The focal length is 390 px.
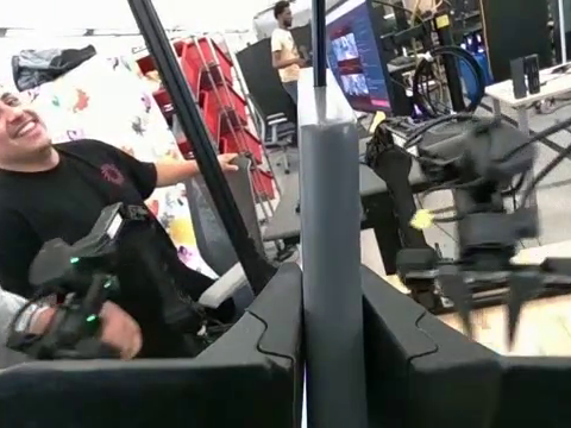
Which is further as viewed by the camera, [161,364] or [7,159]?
[7,159]

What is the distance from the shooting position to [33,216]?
0.78m

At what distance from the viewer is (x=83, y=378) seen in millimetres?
34

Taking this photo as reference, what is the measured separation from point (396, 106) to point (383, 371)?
109.3 cm

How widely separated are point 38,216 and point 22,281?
131 mm

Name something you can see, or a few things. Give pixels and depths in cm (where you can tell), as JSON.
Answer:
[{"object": "hanger", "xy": [330, 238]}, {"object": "black t-shirt", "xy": [52, 203], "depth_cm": 81.4}]

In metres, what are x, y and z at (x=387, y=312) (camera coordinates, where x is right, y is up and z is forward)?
(0.020, -0.019, 0.075)

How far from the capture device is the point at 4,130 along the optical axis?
786mm

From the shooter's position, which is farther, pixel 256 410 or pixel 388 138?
pixel 388 138

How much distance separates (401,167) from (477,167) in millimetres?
333

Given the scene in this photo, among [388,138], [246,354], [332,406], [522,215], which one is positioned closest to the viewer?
[246,354]

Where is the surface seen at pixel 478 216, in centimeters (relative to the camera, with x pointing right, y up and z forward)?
(21.4, -0.3, 42.1)

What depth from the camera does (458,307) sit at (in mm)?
428

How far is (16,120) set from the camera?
798mm

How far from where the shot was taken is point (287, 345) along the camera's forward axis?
0.201 feet

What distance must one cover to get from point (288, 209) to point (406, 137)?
894mm

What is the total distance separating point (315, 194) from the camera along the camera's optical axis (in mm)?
76

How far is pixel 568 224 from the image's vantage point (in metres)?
2.34
